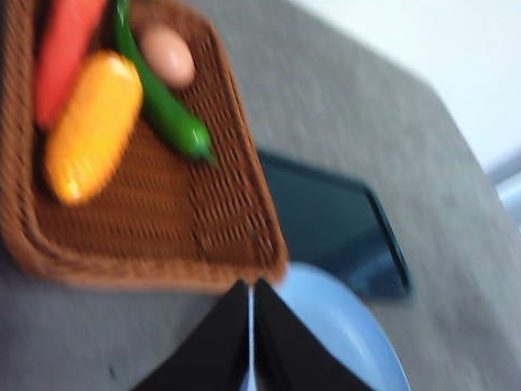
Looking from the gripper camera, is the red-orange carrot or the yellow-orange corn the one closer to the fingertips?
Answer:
yellow-orange corn
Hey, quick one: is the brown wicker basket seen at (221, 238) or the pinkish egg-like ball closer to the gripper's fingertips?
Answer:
brown wicker basket
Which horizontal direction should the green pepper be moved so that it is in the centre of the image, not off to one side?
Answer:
right
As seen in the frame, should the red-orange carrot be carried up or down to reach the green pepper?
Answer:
down
